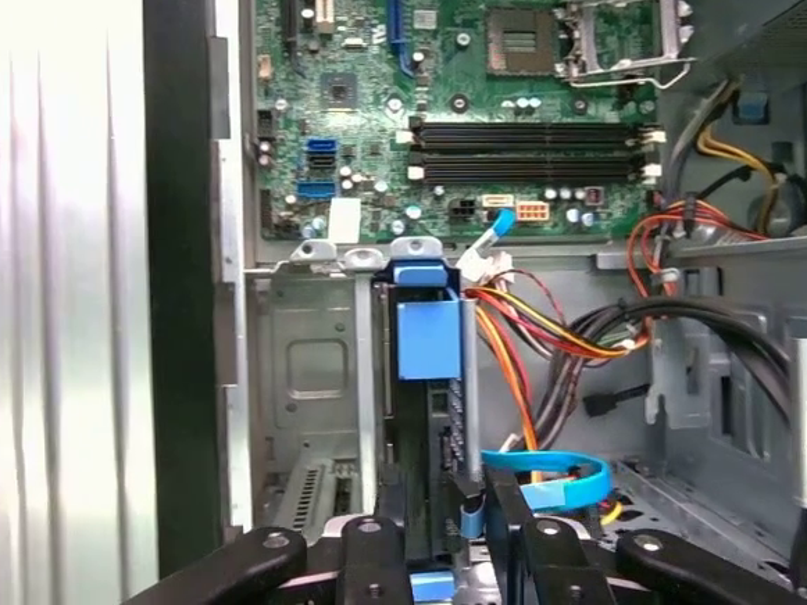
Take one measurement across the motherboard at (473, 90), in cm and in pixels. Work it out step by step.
True size ≈ 24.5 cm
Edges: (257, 90), (654, 90)
Size in pixels = 654 − 257 = 397 px
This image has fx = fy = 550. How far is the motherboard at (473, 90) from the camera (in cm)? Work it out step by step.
Distance = focal length × true size ÷ size in pixels = 550 × 24.5 ÷ 397 = 33.9 cm
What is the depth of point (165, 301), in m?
0.16
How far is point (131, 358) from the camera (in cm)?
33.4
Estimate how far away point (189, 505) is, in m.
0.16
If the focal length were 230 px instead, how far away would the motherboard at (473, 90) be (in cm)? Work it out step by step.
Distance = focal length × true size ÷ size in pixels = 230 × 24.5 ÷ 397 = 14.2 cm
